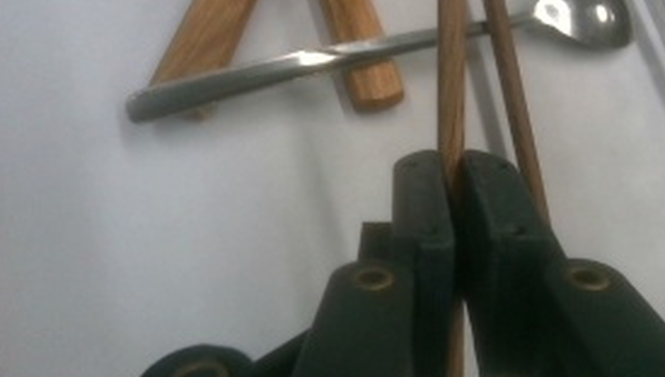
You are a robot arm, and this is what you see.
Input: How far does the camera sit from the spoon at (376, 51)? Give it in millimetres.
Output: 153 millimetres.
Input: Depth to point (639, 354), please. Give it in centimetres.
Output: About 4.9 centimetres from the camera.
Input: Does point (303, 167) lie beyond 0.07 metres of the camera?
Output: Yes.
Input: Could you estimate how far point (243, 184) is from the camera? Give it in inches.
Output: 6.0 inches.
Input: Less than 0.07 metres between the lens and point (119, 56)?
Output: No.
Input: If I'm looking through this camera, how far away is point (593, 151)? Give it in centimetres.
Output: About 17.3 centimetres.
